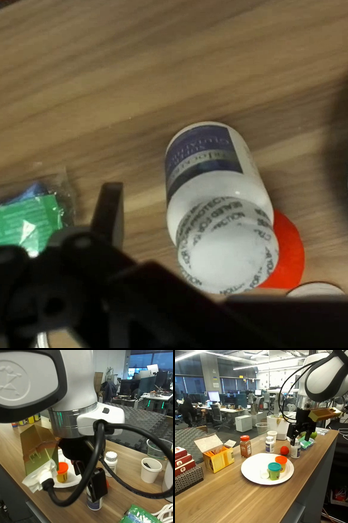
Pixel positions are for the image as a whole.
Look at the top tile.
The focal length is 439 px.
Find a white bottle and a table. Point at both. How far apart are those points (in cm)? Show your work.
White bottle: pixel (214, 195), depth ≈ 17.6 cm
Table: pixel (44, 99), depth ≈ 22.9 cm
Gap across the image ≈ 9.3 cm
Depth gap = 22.9 - 17.6 = 5.3 cm
Total distance = √(gap across the image² + depth gap²) = √(9.3² + 5.3²) = 10.7 cm
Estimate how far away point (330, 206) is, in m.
0.260
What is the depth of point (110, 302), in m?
0.094
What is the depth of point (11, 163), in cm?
24.6
